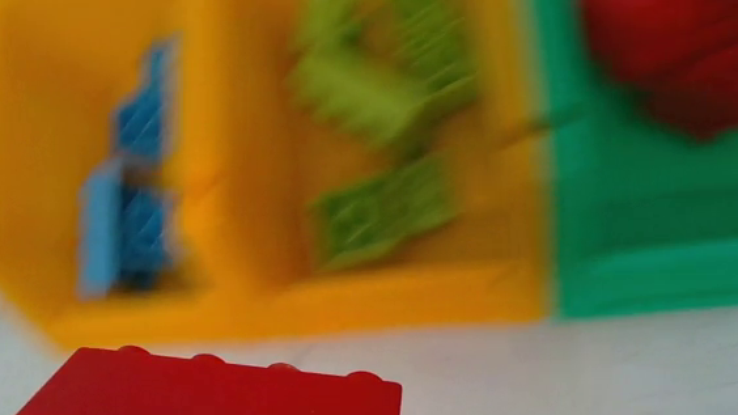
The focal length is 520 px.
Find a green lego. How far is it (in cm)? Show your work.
Position in the image: (429, 25)
Endpoints: (400, 58), (462, 27)
Size in pixels = sqrt((462 - 400)**2 + (58 - 27)**2) = 69 px
Real size ~ 3.0 cm
Depth = focal length * real size / size in pixels = 520 * 3.0 / 69 = 22.6 cm
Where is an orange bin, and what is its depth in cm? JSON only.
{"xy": [70, 30], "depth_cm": 26.2}
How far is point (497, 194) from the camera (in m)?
0.233
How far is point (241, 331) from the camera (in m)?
0.228
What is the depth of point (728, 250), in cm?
16.5
